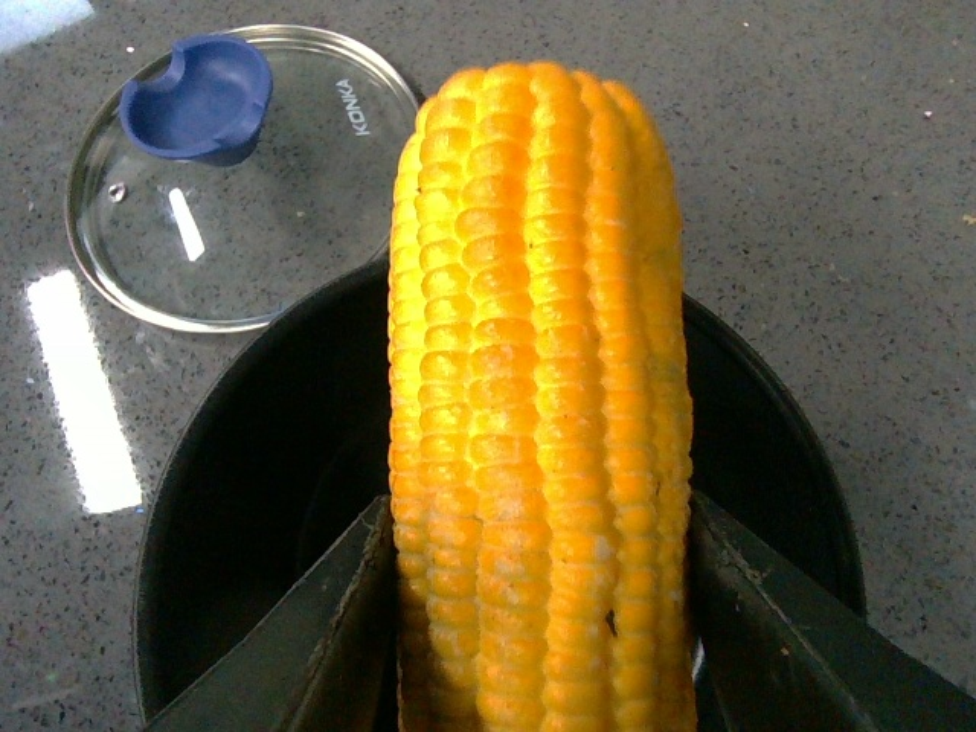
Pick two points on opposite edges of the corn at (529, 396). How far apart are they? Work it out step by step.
Real span ~ 4.5 cm
Opposite edges: (391, 398), (690, 395)
Span in the image = sqrt((690 - 391)**2 + (398 - 395)**2) = 299 px
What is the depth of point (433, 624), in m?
0.082
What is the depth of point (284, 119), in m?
0.297
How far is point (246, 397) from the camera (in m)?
0.161
